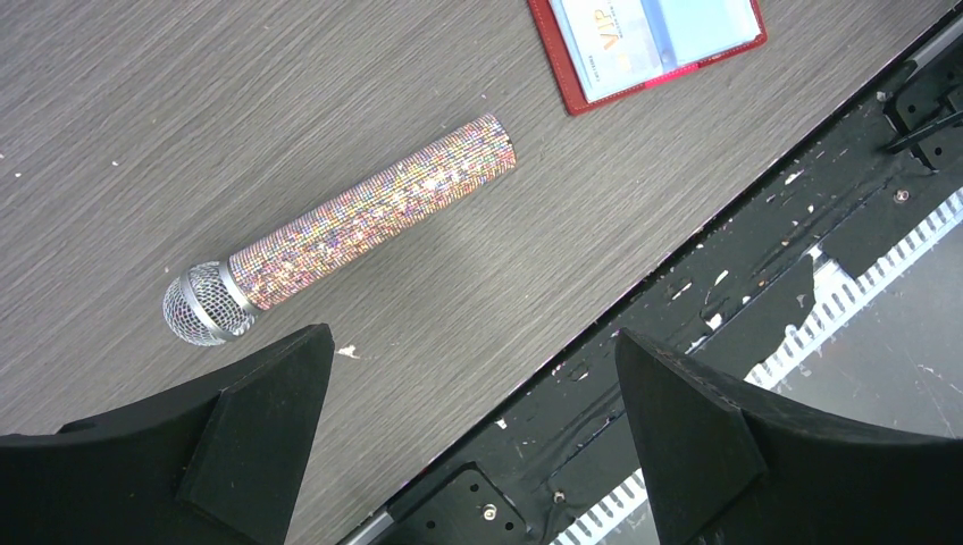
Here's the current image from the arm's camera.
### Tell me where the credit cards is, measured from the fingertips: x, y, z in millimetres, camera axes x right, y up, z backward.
(94, 183, -185)

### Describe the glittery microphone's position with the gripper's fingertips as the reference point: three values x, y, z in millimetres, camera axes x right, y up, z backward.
(-60, 53, -143)

